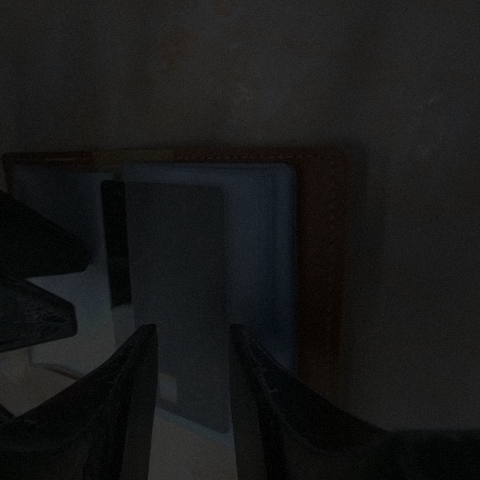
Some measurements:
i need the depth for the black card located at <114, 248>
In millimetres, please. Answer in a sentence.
The photo places the black card located at <114, 248> at a depth of 179 millimetres.
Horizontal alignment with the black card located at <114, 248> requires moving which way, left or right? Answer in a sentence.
In this image, the black card located at <114, 248> sits on the gripper's left.
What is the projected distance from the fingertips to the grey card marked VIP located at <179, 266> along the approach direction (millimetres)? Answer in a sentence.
Counting only the direction the gripper points, the grey card marked VIP located at <179, 266> is ahead of the jaw tips by 24 millimetres.
